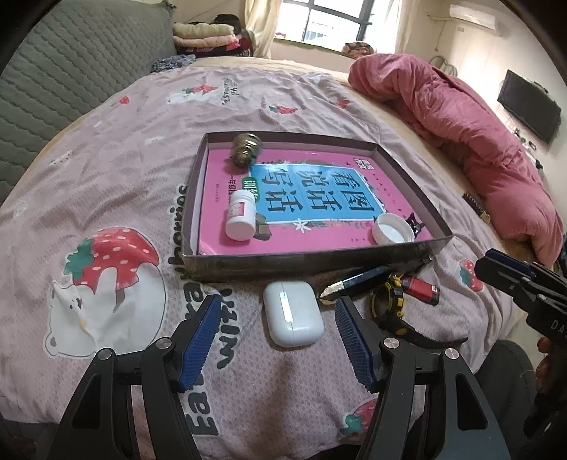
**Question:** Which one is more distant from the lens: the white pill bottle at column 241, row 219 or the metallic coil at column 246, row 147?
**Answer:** metallic coil

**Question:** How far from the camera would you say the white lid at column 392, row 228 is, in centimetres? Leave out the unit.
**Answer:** 23.3

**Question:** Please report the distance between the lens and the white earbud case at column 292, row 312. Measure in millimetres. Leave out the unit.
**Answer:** 163

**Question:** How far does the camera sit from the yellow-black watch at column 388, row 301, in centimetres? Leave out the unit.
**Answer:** 17.4

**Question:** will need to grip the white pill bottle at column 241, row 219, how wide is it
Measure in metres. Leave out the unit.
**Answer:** 0.026

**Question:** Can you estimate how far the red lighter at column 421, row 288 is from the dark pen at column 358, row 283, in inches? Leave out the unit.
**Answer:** 3.5

